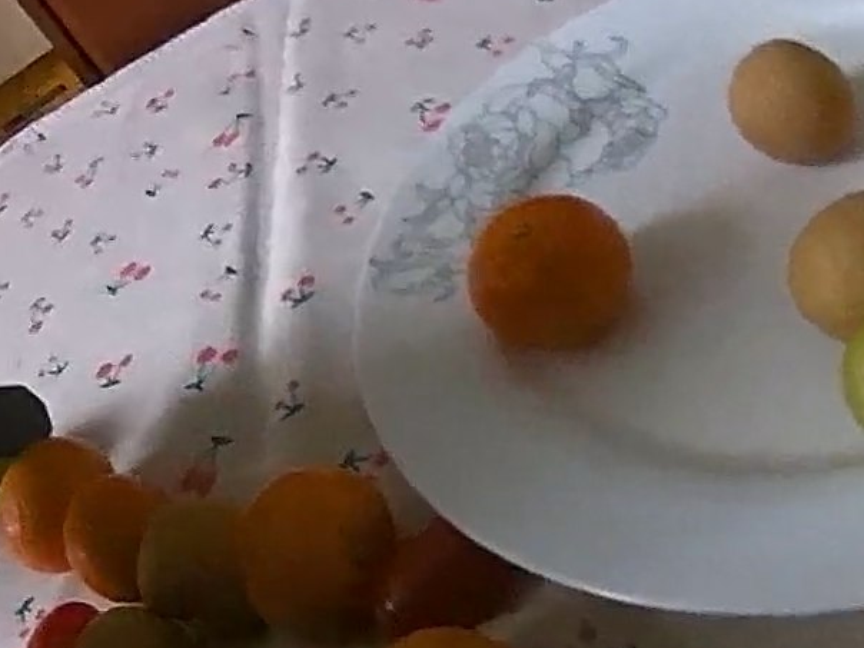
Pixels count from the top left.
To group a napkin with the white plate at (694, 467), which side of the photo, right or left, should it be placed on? right
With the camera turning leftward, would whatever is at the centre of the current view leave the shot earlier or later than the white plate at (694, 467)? later
